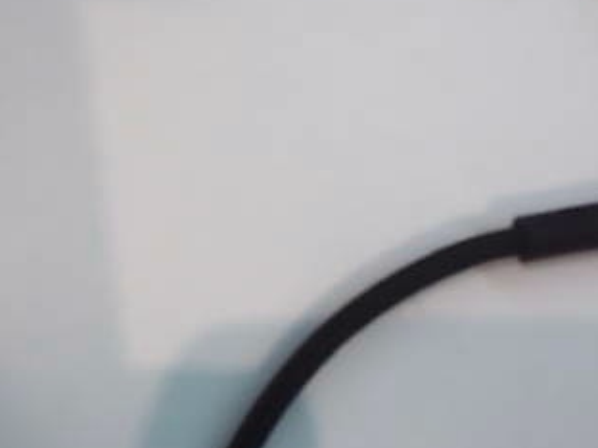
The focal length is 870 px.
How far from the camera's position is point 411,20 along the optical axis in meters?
0.107

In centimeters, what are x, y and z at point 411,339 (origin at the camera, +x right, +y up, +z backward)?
(1.3, -1.4, -10.4)

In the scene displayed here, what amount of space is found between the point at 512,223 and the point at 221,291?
36 mm

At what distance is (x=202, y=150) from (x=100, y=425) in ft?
0.115

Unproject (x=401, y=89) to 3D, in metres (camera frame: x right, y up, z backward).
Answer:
(0.012, 0.016, -0.106)

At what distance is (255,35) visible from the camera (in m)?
0.106

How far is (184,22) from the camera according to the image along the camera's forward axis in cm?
10.5

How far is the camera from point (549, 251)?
105 mm

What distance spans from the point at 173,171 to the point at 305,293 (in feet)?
0.070

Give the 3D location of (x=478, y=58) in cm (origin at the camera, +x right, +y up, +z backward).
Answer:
(2.1, 2.0, -10.7)

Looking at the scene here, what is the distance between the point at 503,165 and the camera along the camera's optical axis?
0.107 meters

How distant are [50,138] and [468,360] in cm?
5.6

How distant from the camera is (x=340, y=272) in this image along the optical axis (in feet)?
0.342

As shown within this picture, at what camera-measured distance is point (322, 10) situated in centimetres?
10.6

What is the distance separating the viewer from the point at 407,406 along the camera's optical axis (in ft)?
0.341

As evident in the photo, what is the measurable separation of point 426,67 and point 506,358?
0.119 feet

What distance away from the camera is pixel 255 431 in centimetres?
10.2

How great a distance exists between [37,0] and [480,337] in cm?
6.6
